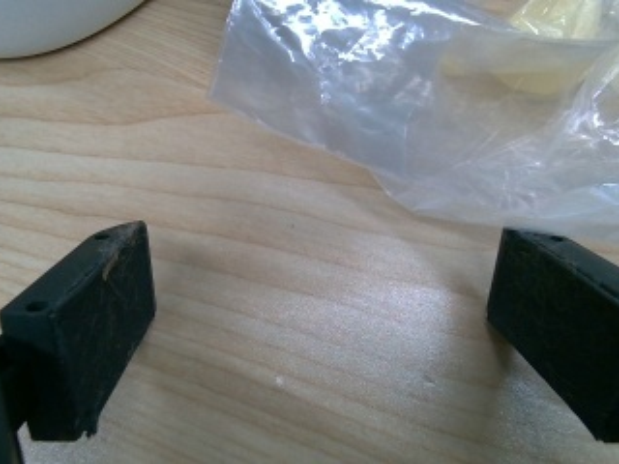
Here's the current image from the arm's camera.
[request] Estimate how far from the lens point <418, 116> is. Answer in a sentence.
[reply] From where the picture was taken, point <418, 116> is about 0.110 m away.
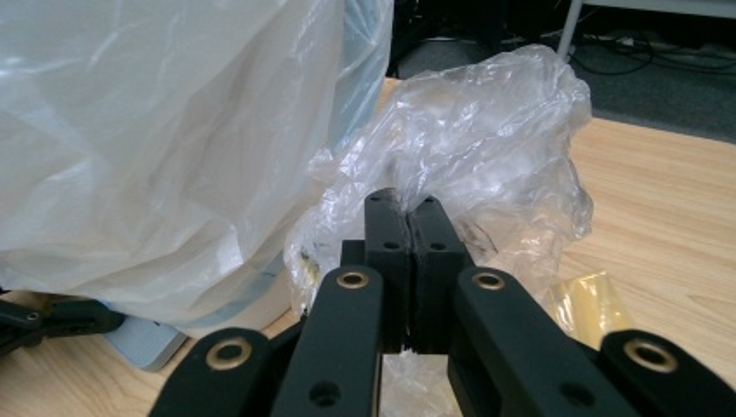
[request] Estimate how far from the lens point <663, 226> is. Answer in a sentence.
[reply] From where the picture was taken, point <663, 226> is about 0.279 m away.
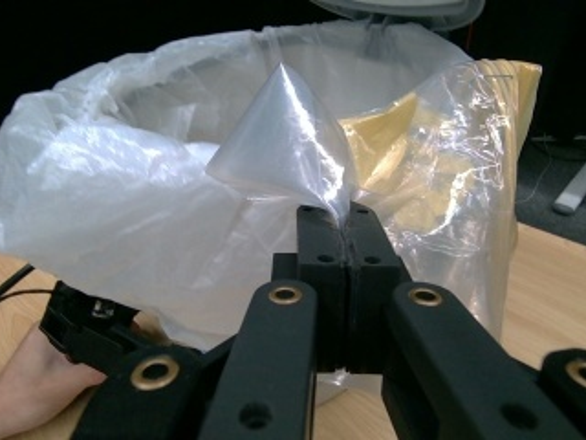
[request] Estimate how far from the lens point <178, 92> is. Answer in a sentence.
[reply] From where the picture was taken, point <178, 92> is about 0.278 m away.
